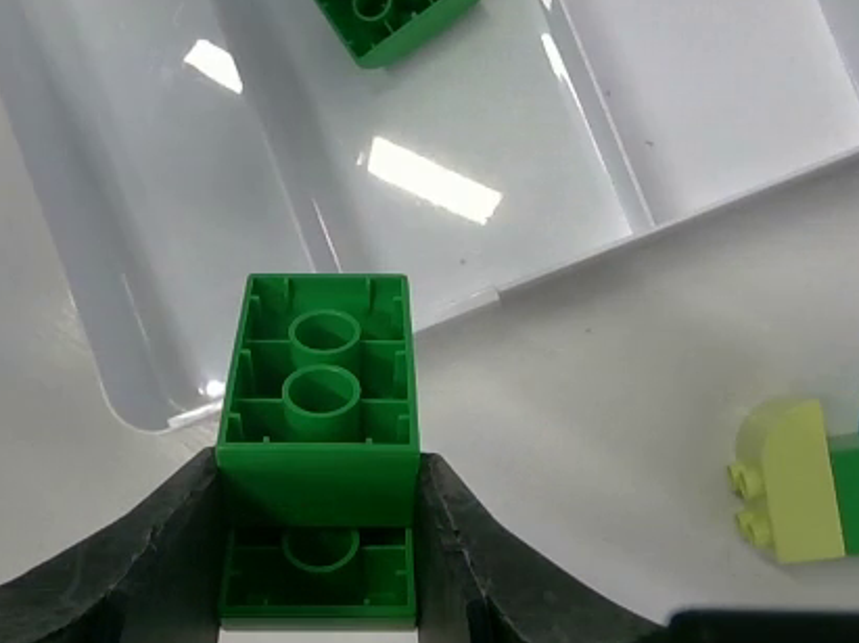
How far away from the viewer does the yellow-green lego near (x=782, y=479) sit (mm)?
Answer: 245 millimetres
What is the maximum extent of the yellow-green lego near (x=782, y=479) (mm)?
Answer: 50 millimetres
